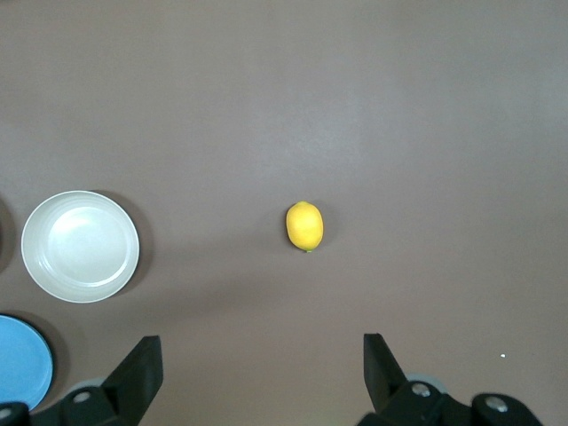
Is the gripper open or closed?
It is open.
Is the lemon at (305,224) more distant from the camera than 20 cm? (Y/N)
Y
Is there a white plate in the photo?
Yes, there is.
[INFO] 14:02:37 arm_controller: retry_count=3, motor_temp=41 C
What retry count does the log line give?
The log line gives a retry count of 3.
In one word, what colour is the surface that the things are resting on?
Grey
